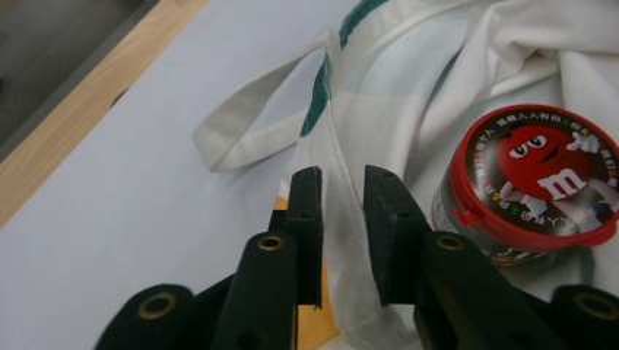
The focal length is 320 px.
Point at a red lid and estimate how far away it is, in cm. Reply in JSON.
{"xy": [533, 175], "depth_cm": 13.0}
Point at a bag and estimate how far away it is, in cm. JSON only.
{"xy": [437, 61], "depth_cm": 19.9}
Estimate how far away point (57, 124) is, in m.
0.331
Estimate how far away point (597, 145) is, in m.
0.132
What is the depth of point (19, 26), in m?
1.492
